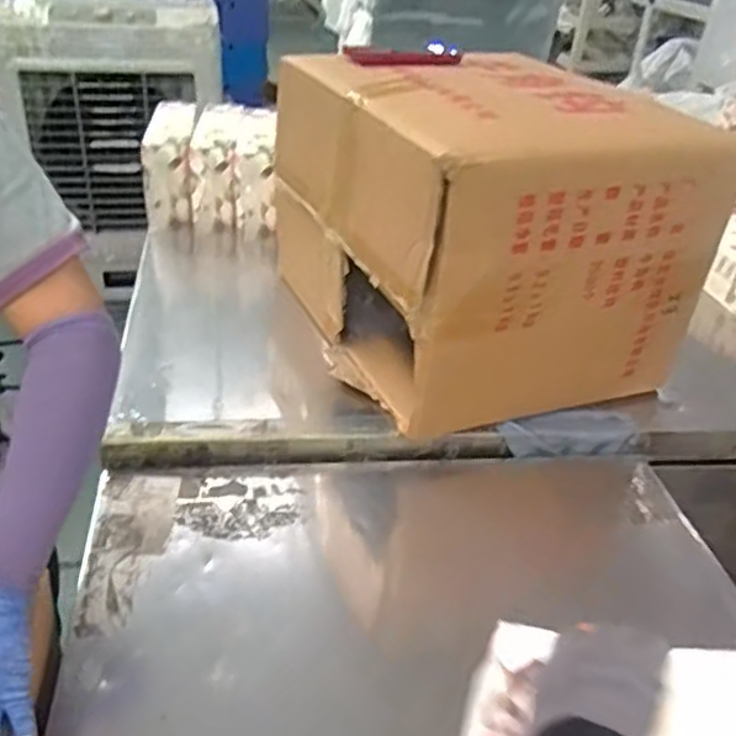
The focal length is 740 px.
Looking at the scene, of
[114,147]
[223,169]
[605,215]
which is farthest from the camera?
[114,147]

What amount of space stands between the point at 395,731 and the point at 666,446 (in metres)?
0.58

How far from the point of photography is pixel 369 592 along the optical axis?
31.07 inches

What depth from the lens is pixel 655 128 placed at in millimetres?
887

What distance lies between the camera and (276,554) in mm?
795

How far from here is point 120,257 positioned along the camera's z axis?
208.8cm

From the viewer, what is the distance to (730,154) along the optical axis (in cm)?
90.7

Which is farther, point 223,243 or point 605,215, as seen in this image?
point 223,243

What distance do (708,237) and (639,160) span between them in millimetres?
166

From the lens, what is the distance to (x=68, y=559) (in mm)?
746

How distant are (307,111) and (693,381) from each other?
0.70m

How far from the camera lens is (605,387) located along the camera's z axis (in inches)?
40.47

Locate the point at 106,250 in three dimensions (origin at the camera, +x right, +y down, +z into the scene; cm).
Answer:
(-73.4, -32.8, 206.1)

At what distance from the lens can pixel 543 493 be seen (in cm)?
93.5

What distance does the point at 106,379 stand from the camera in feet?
2.08

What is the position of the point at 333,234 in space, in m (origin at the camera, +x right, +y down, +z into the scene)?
(-0.048, -0.183, 1.028)

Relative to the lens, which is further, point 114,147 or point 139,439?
point 114,147

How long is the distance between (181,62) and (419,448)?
143.5 centimetres

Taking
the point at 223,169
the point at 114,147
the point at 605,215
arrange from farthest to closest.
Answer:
the point at 114,147
the point at 223,169
the point at 605,215

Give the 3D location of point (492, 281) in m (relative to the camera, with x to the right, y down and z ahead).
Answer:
(0.139, -0.096, 0.838)

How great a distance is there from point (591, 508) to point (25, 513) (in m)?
0.64

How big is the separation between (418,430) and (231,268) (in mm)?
699

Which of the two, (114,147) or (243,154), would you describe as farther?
(114,147)
